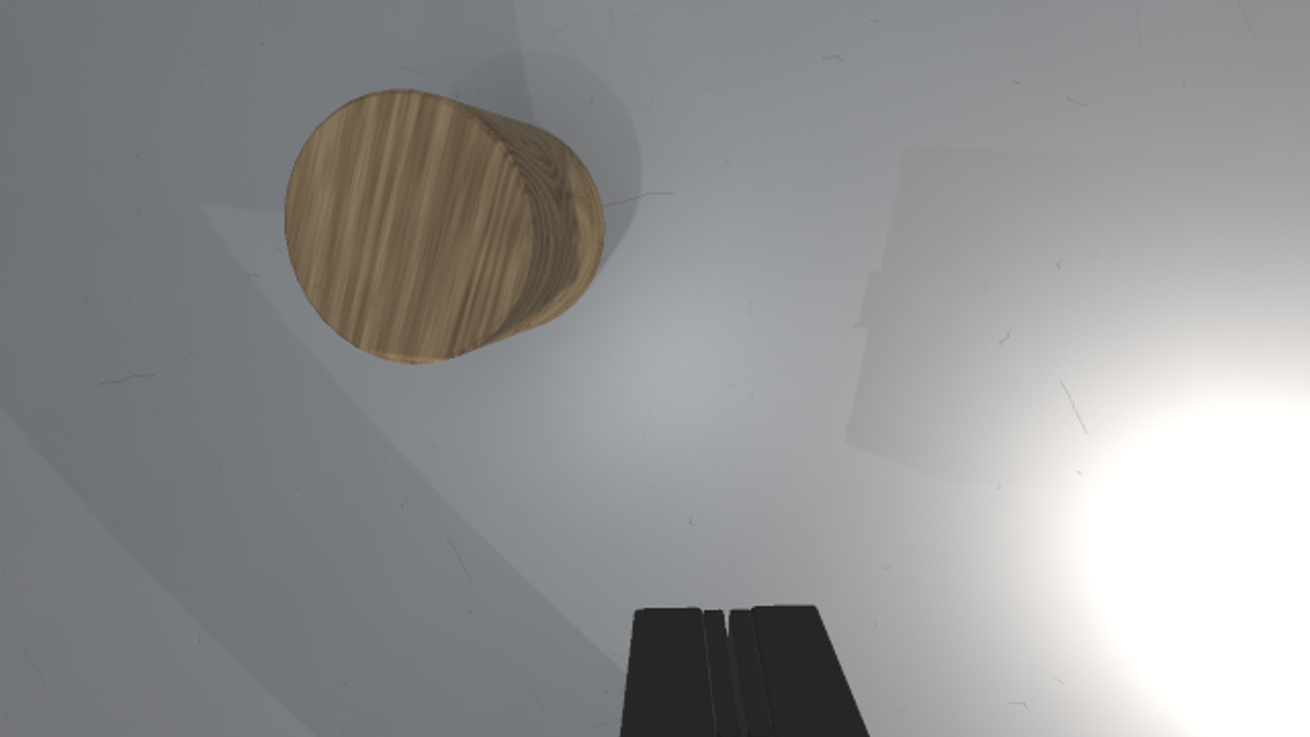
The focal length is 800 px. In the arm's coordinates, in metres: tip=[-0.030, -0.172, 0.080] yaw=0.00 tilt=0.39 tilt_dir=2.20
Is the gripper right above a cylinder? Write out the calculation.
Cylinder: pixel (439, 226)
Where the gripper would land: (783, 392)
Gap right in the image ~ -0.074 m
Gap up in the image ~ 0.048 m
Image right, in the arm's axes = (cos(yaw), sin(yaw)) = (cos(0.00), sin(0.00)) = (1.000, 0.000)
Image up, in the arm's axes = (-sin(yaw), cos(yaw)) = (0.000, 1.000)
Move = gap right * image right + gap up * image up = -0.074 * (1.000, 0.000) + 0.048 * (0.000, 1.000) = (-0.074, 0.048) m
Target = tip + move = (-0.030, -0.172) + (-0.074, 0.048) = (-0.104, -0.124) m
Distance to move = sqrt((-0.074)**2 + 0.048**2) = 0.088 m
Lined up (within 0.02 m)? 0.088 >= 0.02, so no
